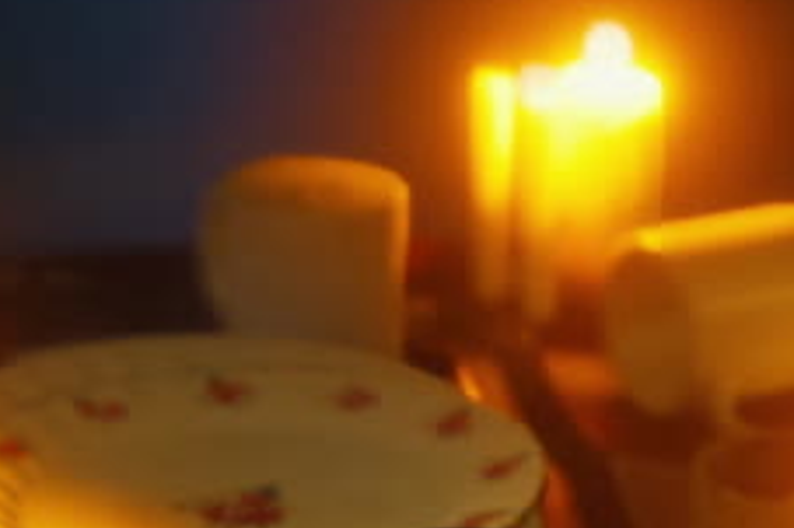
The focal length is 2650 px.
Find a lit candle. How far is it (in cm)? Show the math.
Pixel: (582, 166)
Opposite edges: (543, 316), (613, 26)
Apparent size = √((613 − 543)² + (316 − 26)²) = 298 px
Physical size ≈ 13.5 cm
Depth = focal length × physical size ÷ apparent size = 2650 × 13.5 ÷ 298 = 120.1 cm
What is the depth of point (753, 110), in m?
1.35
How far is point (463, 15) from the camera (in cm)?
130.5
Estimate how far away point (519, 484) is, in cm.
99.7
